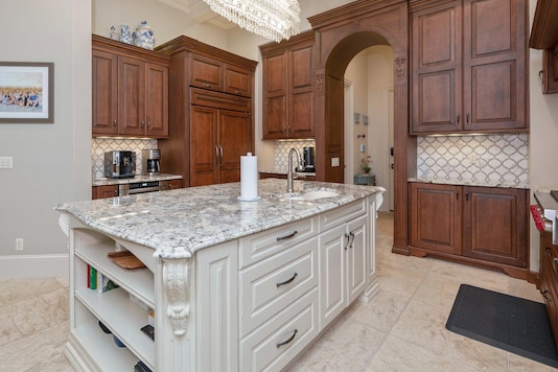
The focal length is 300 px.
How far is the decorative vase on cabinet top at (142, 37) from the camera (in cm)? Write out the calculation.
Opposite edges: (144, 20), (144, 48)
Actual size ≈ 37.6 cm
Size in the image = 48 - 20 = 28 px
Depth = focal length × actual size / size in the image = 300 × 37.6 / 28 = 402.9 cm
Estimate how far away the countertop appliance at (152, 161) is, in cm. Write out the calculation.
Opposite edges: (151, 148), (151, 174)
Actual size ≈ 35.9 cm
Size in the image = 174 - 148 = 26 px
Depth = focal length × actual size / size in the image = 300 × 35.9 / 26 = 414.2 cm
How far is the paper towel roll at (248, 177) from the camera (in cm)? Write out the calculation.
Opposite edges: (248, 152), (248, 201)
Actual size ≈ 31.0 cm
Size in the image = 201 - 152 = 49 px
Depth = focal length × actual size / size in the image = 300 × 31.0 / 49 = 189.8 cm
